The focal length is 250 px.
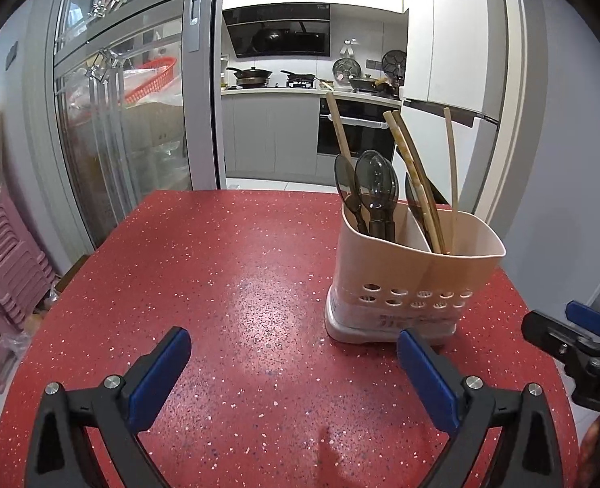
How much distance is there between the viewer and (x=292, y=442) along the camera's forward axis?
6.04 inches

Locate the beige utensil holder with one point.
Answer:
[412, 272]

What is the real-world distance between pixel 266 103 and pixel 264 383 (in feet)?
6.157

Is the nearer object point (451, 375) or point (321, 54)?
point (451, 375)

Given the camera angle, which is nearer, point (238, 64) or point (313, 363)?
point (313, 363)

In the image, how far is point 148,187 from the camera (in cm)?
64.2

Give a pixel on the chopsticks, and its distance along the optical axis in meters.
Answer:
[412,170], 0.205 meters

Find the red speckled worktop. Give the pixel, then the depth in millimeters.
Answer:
(231, 264), 331 millimeters

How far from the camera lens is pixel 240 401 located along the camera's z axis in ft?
0.592

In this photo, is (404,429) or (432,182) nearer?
(404,429)

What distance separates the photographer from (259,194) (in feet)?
1.711

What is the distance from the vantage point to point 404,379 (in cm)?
20.1

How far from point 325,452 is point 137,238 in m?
0.422

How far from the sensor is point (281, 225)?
41.7 centimetres

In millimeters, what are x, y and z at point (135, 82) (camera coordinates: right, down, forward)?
(-460, -469, 481)

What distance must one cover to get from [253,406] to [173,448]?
0.274 feet

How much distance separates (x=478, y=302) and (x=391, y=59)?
2.241m

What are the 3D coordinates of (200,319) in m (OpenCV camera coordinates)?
(-0.110, 0.083, 0.251)

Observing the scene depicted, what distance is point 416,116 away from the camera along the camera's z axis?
0.898 meters

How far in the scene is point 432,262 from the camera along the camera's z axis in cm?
16.4
